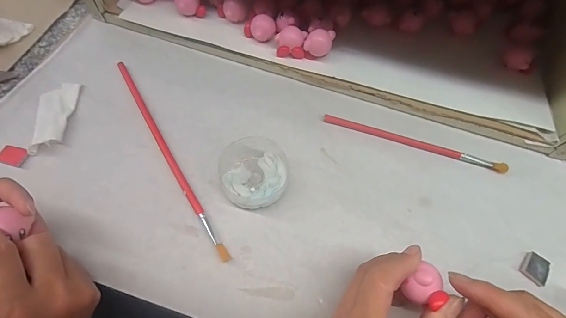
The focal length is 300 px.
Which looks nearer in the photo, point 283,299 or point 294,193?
point 283,299

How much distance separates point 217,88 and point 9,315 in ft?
0.866

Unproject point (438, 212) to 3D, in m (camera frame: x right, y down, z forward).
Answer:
(0.153, 0.053, 0.298)

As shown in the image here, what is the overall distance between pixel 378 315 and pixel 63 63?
1.367 feet

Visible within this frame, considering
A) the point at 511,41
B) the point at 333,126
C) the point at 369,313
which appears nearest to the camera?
the point at 369,313

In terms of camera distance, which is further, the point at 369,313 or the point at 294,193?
the point at 294,193

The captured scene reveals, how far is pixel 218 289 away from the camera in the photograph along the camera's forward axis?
0.257 m

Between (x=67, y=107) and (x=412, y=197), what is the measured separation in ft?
1.210

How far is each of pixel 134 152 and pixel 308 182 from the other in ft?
0.590

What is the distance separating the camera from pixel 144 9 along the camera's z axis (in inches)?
15.23

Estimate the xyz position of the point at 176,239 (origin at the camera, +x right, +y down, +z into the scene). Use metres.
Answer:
(-0.096, 0.072, 0.276)

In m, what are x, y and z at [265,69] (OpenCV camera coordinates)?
(-0.021, -0.109, 0.367)

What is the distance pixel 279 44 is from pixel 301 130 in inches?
4.20

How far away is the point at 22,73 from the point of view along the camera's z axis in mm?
344

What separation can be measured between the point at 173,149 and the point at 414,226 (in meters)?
0.253

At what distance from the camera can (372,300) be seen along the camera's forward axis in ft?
0.634

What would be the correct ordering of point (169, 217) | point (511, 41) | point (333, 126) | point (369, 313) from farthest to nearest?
point (511, 41) > point (333, 126) > point (169, 217) > point (369, 313)

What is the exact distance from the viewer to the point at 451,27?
381 millimetres

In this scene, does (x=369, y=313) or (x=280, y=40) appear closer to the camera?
(x=369, y=313)

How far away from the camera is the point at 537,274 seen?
268 mm

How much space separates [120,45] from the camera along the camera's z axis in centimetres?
37.9

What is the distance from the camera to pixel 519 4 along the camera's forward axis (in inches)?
15.35

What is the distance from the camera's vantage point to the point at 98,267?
0.851ft
